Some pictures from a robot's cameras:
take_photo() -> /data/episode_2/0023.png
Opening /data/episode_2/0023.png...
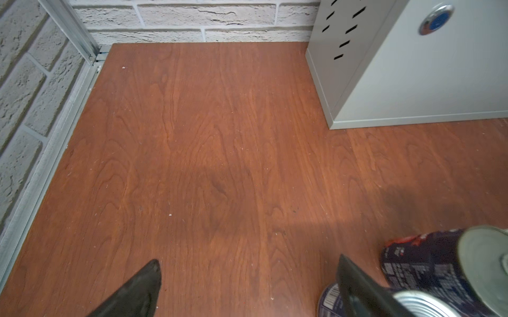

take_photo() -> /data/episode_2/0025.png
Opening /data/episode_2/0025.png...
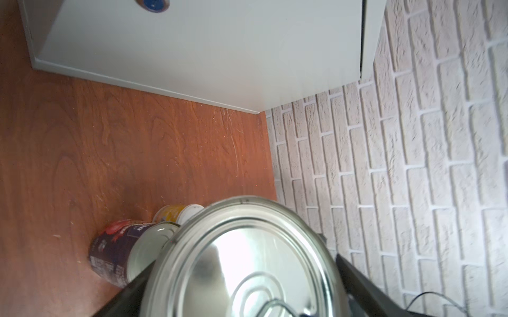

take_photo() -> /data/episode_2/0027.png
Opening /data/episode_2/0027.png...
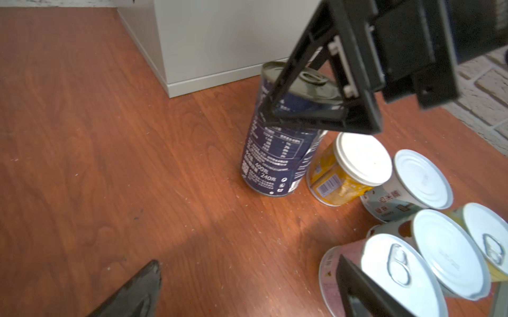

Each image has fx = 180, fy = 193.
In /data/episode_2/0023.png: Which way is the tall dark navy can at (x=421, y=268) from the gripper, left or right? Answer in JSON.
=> {"result": "right"}
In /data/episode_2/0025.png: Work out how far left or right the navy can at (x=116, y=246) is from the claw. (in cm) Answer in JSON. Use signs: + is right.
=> {"right_cm": -14.6}
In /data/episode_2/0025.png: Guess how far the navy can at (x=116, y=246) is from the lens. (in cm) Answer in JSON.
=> {"result_cm": 19.8}
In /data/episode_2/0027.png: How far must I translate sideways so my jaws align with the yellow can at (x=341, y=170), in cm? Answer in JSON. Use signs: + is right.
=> {"right_cm": 9.9}
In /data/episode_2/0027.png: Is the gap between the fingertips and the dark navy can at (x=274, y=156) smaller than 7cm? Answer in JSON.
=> {"result": false}
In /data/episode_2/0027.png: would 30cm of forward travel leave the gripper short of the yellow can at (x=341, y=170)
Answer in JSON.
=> {"result": false}
